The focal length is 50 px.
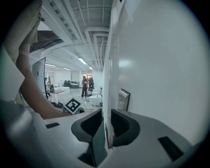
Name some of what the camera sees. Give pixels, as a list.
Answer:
- hall (78,85)

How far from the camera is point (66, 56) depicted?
7.218ft

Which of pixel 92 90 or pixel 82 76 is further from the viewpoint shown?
pixel 82 76

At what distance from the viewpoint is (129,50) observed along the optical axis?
0.137 m

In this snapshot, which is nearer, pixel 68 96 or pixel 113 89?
pixel 113 89

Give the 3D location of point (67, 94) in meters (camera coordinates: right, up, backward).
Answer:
(-3.211, -0.780, -3.509)

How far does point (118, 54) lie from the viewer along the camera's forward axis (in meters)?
0.245

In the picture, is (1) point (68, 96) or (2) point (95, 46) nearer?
(2) point (95, 46)

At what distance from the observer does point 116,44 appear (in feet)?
0.839

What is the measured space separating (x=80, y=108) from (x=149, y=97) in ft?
0.812

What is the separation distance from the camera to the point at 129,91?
148mm

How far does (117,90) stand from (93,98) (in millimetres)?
2495

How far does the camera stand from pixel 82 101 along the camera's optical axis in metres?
2.902

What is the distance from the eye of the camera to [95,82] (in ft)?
13.892

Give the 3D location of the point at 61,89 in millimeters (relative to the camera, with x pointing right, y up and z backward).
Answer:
(-3674, -312, -3341)

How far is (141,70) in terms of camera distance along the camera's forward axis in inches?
3.85

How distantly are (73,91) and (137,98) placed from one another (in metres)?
5.277

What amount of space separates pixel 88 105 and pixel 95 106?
366 mm
